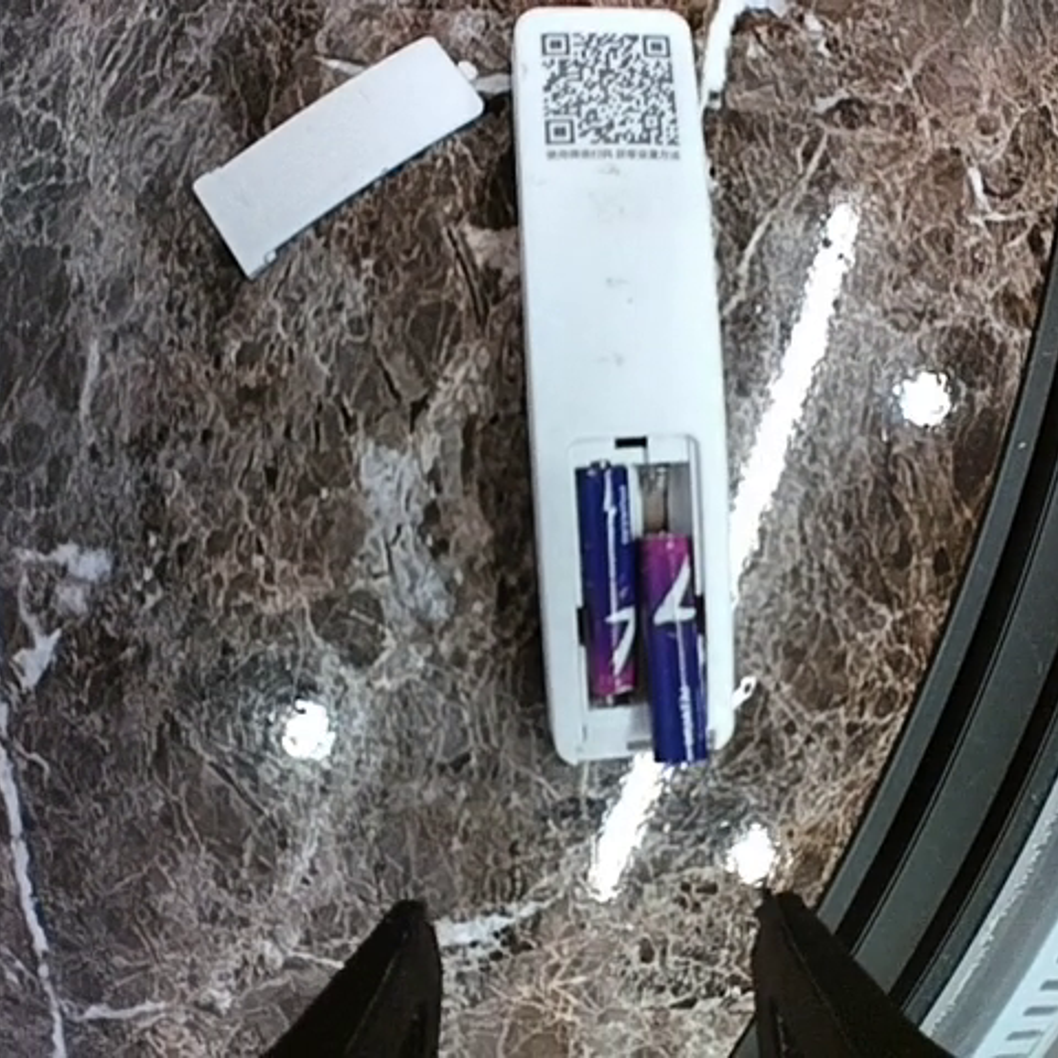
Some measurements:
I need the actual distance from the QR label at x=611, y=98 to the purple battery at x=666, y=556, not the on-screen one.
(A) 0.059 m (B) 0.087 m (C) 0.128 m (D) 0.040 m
(B) 0.087 m
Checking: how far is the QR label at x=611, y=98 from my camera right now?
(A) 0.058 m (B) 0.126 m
(B) 0.126 m
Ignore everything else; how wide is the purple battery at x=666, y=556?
0.010 m
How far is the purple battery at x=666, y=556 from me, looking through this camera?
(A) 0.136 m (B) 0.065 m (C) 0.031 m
(A) 0.136 m
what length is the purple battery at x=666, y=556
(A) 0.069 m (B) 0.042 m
(B) 0.042 m
